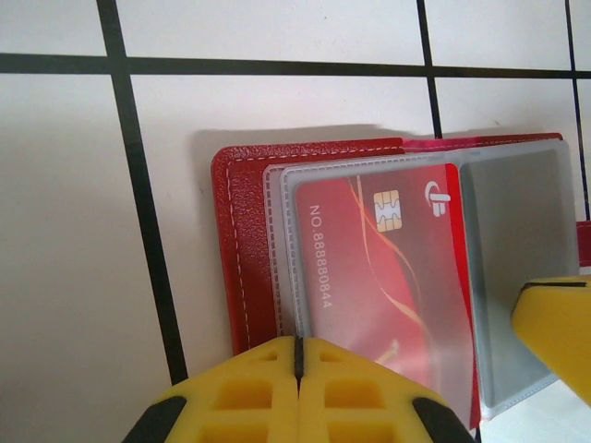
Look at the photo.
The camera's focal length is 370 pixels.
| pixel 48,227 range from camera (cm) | 7.4 |
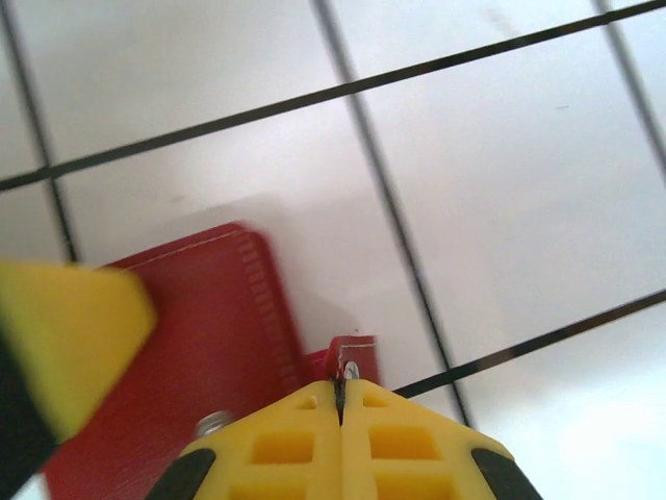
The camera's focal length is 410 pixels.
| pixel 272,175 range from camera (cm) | 13.3 |
